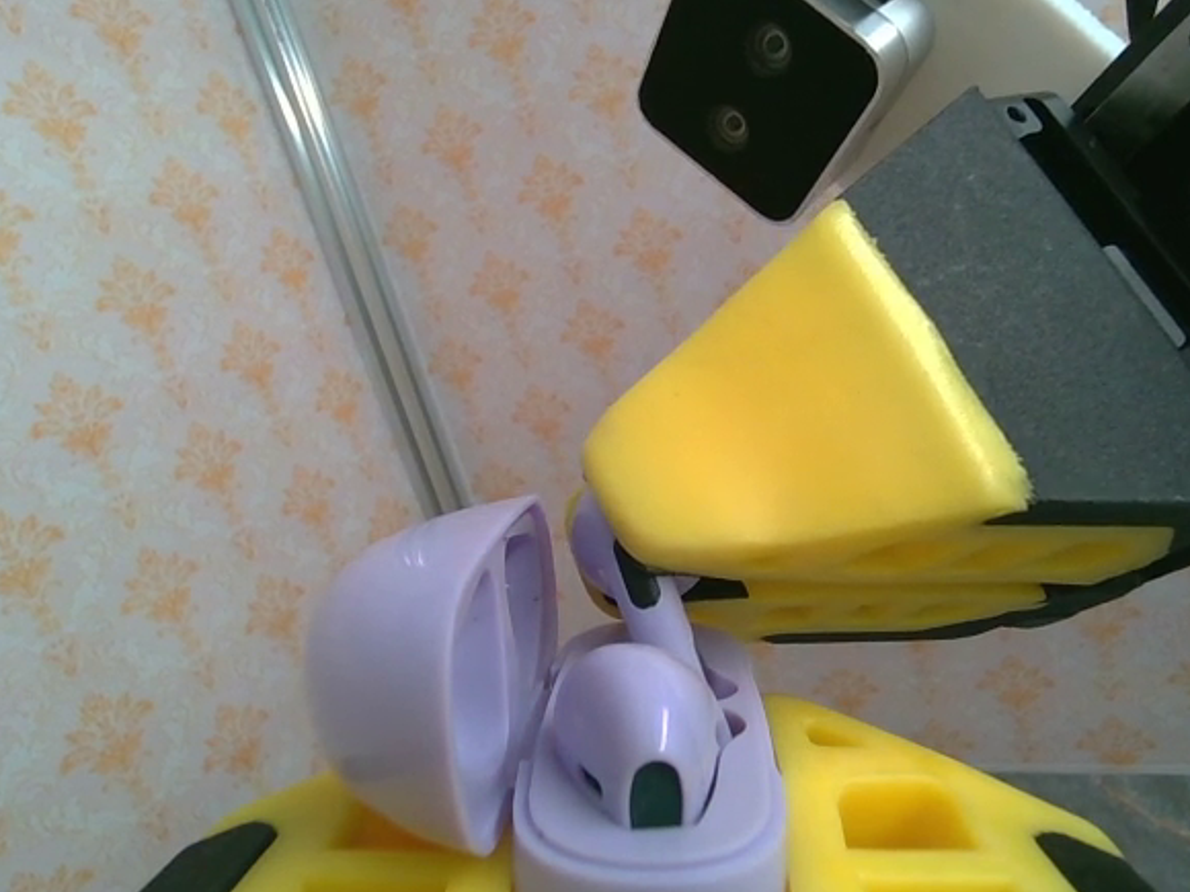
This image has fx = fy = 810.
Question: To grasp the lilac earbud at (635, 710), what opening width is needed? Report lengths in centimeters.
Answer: 1.3

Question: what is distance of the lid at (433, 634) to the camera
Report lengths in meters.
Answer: 0.058

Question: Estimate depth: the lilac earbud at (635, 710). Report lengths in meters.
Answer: 0.057

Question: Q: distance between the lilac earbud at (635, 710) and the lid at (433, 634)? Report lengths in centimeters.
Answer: 1.5

